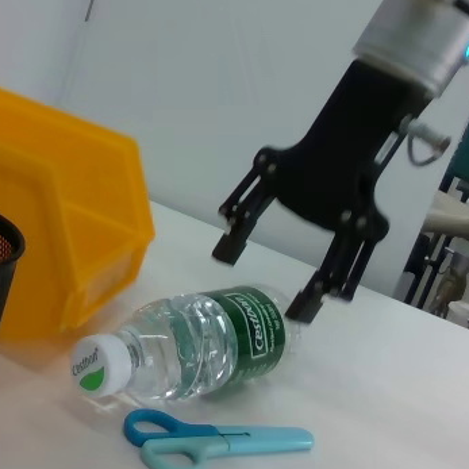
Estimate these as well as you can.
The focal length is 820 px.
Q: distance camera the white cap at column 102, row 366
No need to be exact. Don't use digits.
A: Seventeen inches
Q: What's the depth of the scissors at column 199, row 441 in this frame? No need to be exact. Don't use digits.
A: Eighteen inches
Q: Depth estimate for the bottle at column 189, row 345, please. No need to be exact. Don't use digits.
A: Nineteen inches
